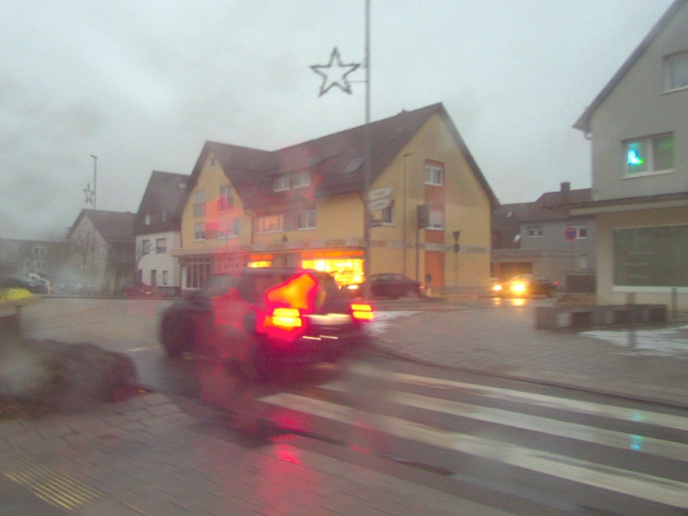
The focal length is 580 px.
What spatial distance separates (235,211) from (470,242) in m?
17.6

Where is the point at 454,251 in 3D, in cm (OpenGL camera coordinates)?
(713, 40, -3930)

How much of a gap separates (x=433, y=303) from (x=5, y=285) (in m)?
18.6

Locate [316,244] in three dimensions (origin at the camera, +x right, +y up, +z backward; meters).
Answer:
(-1.74, 0.81, -35.37)

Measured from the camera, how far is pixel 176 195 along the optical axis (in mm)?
57372

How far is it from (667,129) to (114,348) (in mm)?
20544

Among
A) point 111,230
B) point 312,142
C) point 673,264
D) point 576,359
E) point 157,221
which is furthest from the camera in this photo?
point 111,230

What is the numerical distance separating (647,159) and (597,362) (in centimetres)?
1677

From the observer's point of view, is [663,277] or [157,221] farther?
[157,221]

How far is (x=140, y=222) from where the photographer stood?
2368 inches

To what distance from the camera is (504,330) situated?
12648 mm

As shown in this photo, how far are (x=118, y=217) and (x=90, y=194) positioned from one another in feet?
131

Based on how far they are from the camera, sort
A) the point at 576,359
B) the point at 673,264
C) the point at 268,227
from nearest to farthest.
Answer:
1. the point at 576,359
2. the point at 673,264
3. the point at 268,227

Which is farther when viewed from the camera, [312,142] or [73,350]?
[312,142]

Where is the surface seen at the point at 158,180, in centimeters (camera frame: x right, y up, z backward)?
(-1903, 772, -5739)

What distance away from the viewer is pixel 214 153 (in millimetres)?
46150

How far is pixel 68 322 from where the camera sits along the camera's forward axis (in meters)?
14.6

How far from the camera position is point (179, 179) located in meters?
59.5

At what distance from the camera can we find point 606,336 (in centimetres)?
1180

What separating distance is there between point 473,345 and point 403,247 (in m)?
25.4

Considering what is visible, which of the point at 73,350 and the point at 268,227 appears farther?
the point at 268,227

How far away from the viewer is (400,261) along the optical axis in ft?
117

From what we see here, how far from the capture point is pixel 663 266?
22.2 metres
